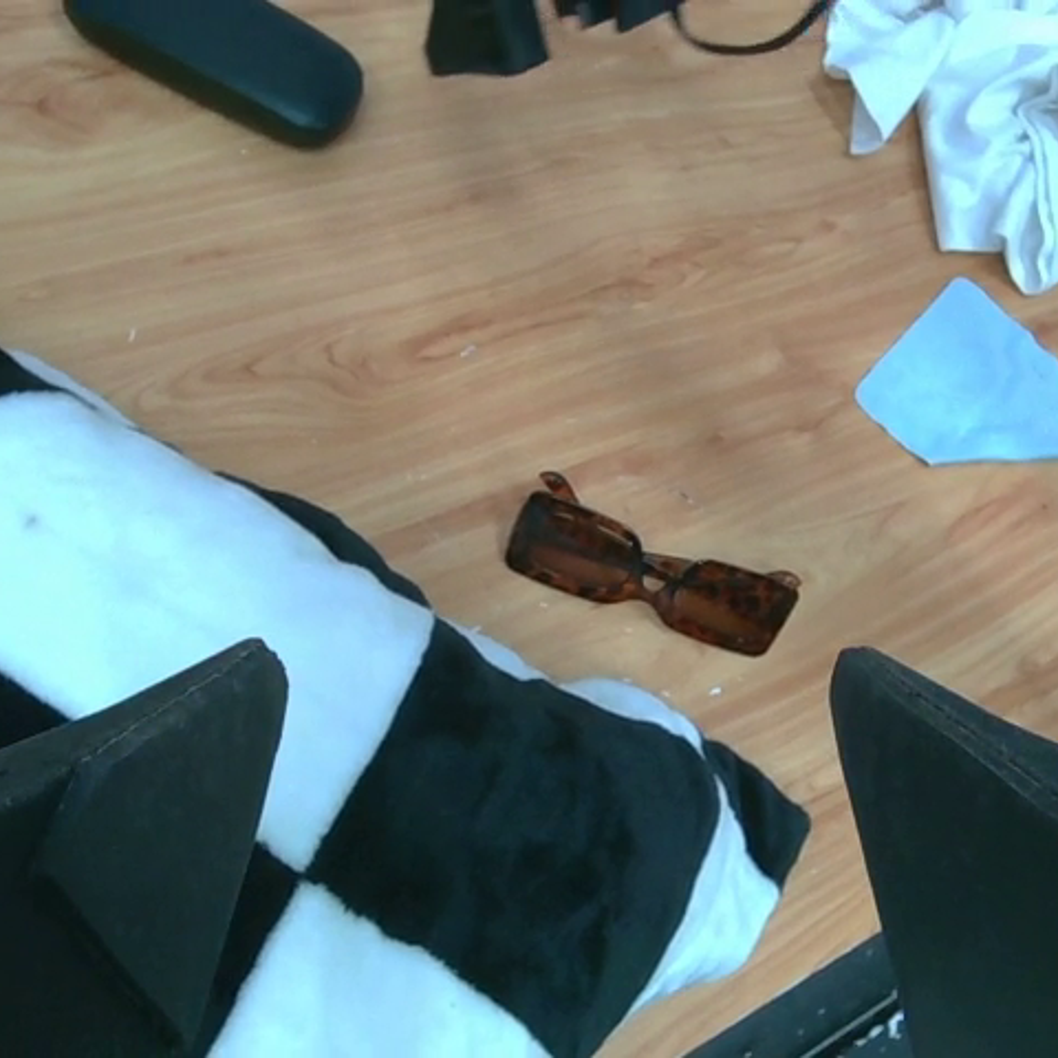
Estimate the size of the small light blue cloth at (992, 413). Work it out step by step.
Actual size ≈ 11.5 cm
Endpoints: (904, 333), (1043, 459)
Apparent size = √((1043 − 904)² + (459 − 333)²) = 188 px
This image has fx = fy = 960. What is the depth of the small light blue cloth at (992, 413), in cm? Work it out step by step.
Distance = focal length × actual size / apparent size = 960 × 11.5 / 188 = 58.7 cm
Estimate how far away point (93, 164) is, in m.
0.49
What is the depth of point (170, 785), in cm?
10.7
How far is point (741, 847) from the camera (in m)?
0.42
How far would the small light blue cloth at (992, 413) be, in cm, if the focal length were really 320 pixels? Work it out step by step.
Distance = focal length × actual size / apparent size = 320 × 11.5 / 188 = 19.6 cm
